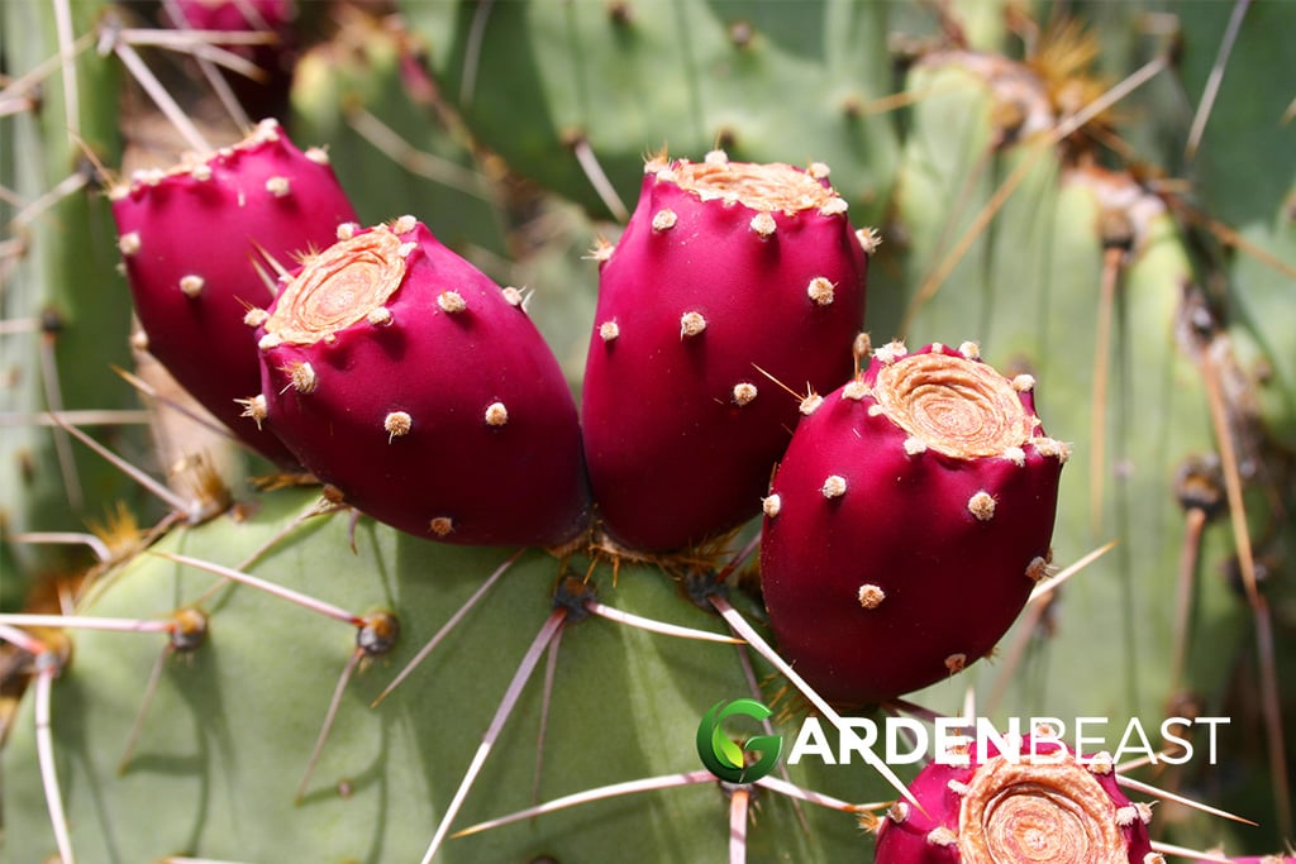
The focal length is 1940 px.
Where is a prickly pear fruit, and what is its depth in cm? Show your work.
Position in the image: (714, 343)
Opposite edges: (637, 545), (780, 165)
Span in pixels = √((780 - 637)² + (545 - 165)²) = 406 px
True span ≈ 6.3 cm
Depth = focal length · true span / span in pixels = 1940 · 6.3 / 406 = 30.1 cm
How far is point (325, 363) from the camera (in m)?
0.285
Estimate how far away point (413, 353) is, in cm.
28.7
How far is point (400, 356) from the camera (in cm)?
28.6
